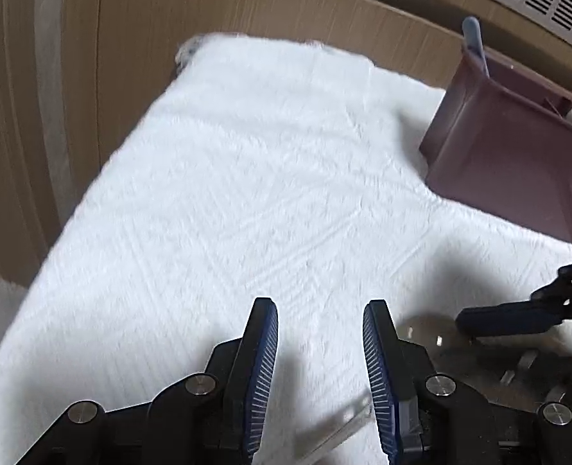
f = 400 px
deeper object, the purple utensil caddy vs the point at (352,136) ... point at (352,136)
